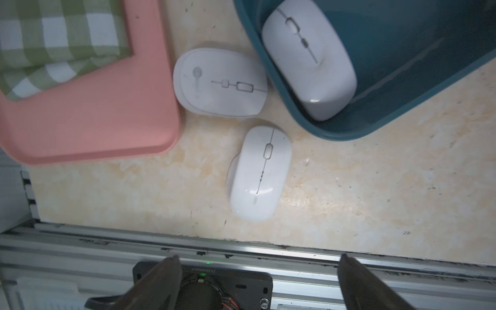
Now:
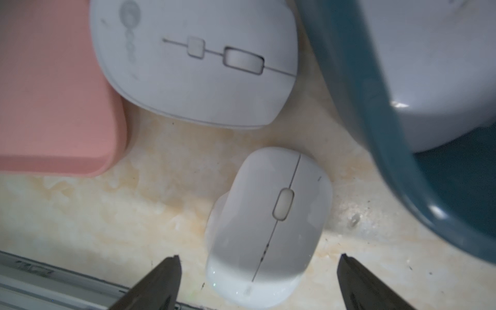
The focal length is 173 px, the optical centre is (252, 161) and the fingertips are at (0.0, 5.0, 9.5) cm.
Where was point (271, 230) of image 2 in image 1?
[263, 164]
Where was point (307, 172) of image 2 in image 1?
[278, 135]
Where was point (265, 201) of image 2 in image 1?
[259, 151]
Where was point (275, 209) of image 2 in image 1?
[264, 154]
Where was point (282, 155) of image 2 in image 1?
[265, 128]
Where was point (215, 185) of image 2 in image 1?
[230, 153]
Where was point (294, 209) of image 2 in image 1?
[274, 153]
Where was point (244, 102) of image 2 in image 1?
[245, 104]
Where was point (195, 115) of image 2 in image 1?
[223, 112]
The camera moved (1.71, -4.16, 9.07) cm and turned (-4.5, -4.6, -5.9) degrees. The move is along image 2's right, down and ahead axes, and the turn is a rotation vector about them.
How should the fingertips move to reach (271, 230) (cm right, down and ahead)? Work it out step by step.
Same point in image 1: (263, 164)
Lens distortion: small
Corrected for the turn = (263, 164) rotated by (4.5, 4.6, 5.9) degrees = (277, 152)
Parallax in y = 152 − 230 = -78 px
Pixels from centre = 152 − 161 = -9 px
Depth = (focal length × move down − pixels from centre × move ahead) / parallax = (173 × (-4.16) − (-9) × 9.07) / (-78) = (-719.68 − (-81.63)) / (-78) = -638.05 / (-78) = 8.2 cm
Right of the camera ≈ 0.9 cm
Down from the camera ≈ 3.0 cm
From the fingertips = (right, down, depth) − fingertips = (0.9, 3.0, 8.2) − (0.0, 5.0, 9.5) = (0.9, -2.0, -1.3) cm
Between the fingers? no
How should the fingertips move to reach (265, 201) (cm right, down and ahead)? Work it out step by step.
Same point in image 1: (259, 151)
Lens distortion: small
Corrected for the turn = (259, 151) rotated by (4.5, 4.6, 5.9) degrees = (275, 139)
Parallax in y = 139 − 201 = -62 px
Pixels from centre = 139 − 161 = -22 px
Depth = (focal length × move down − pixels from centre × move ahead) / parallax = (173 × (-4.16) − (-22) × 9.07) / (-62) = (-719.68 − (-199.54)) / (-62) = -520.14 / (-62) = 8.4 cm
Right of the camera ≈ 0.7 cm
Down from the camera ≈ 1.8 cm
From the fingertips = (right, down, depth) − fingertips = (0.7, 1.8, 8.4) − (0.0, 5.0, 9.5) = (0.7, -3.2, -1.1) cm
Between the fingers? no
